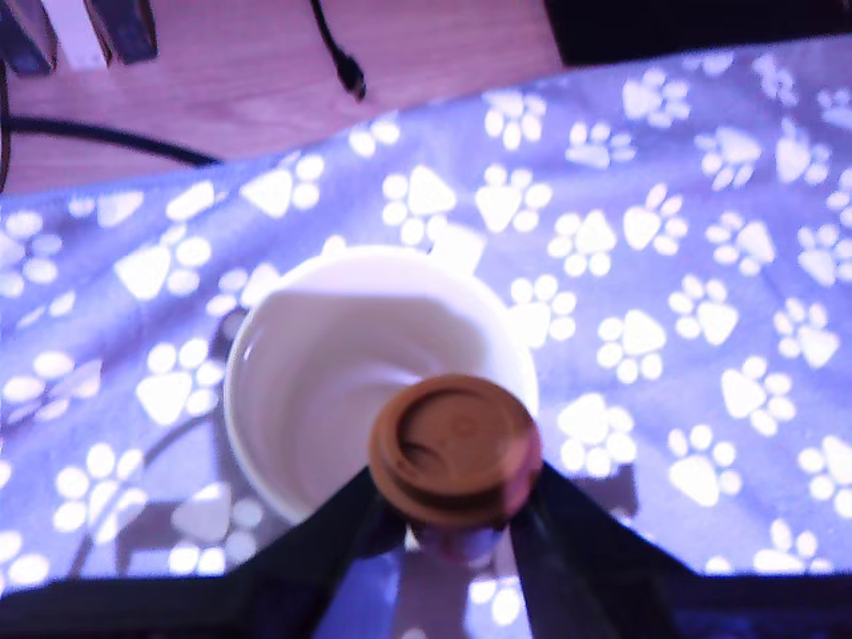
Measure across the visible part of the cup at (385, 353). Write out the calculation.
Real size ≈ 8.0 cm
Endpoints: (226, 425), (499, 302)
Size in the image = √((499 − 226)² + (425 − 302)²) = 299 px
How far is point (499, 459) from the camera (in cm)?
9.0
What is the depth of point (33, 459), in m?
0.212
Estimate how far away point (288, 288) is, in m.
0.166
